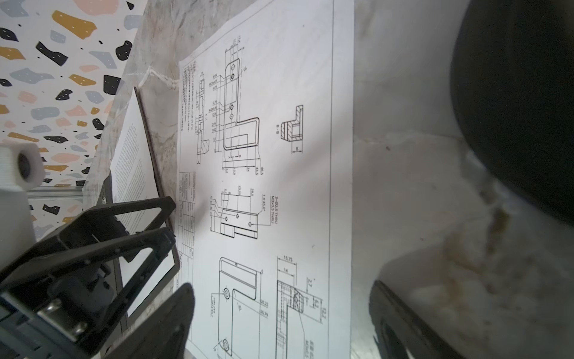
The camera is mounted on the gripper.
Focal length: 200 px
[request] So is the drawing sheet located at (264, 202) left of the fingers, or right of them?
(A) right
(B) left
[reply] (B)
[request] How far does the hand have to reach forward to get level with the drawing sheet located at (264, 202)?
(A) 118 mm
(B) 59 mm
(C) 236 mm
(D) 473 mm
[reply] (B)
